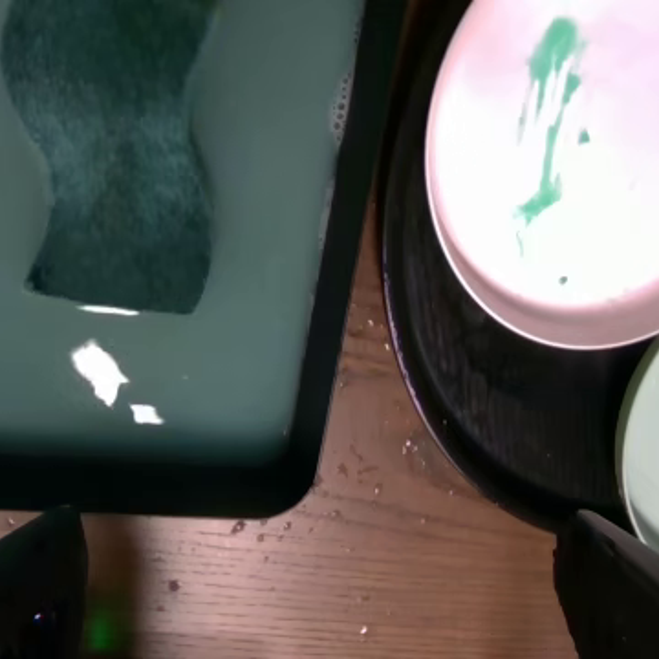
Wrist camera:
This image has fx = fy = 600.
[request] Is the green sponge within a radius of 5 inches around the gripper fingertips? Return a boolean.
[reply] false
